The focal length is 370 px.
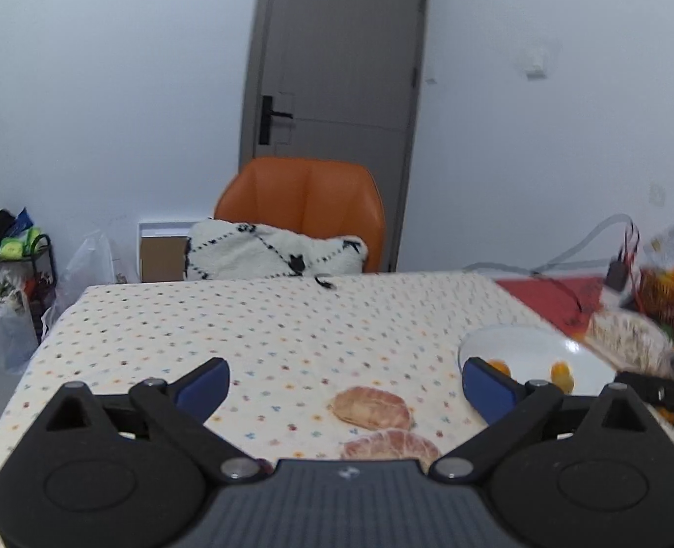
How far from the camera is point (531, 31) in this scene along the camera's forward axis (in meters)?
0.960

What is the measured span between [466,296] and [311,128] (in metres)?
1.348

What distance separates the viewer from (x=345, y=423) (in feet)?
1.005

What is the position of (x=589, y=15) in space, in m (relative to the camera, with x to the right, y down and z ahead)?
(0.778, -0.810, 0.711)

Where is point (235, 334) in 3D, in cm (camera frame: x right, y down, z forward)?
(-12.3, 7.3, 42.4)

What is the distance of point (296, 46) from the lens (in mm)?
1487

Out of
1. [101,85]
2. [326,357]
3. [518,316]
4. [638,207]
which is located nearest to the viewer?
[326,357]

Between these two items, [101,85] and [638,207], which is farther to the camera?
[101,85]

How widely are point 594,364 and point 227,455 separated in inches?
17.39

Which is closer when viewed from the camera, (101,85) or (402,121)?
(101,85)

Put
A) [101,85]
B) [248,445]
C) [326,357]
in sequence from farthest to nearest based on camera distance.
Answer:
[101,85] > [326,357] > [248,445]

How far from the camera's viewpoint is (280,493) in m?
0.054

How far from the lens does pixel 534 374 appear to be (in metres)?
0.375

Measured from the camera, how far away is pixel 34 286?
4.293 ft

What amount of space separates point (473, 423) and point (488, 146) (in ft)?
4.128

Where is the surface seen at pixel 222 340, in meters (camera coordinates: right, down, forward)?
(-0.134, 0.078, 0.410)

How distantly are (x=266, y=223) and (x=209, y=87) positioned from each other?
919 millimetres

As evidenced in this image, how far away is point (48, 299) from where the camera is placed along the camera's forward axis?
1.408 metres

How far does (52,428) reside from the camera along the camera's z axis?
0.062m

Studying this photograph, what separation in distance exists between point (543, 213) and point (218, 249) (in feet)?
3.290

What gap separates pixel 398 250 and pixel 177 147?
1.299m

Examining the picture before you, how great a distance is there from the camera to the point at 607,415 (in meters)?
0.066

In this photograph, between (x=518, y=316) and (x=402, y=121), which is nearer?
(x=518, y=316)
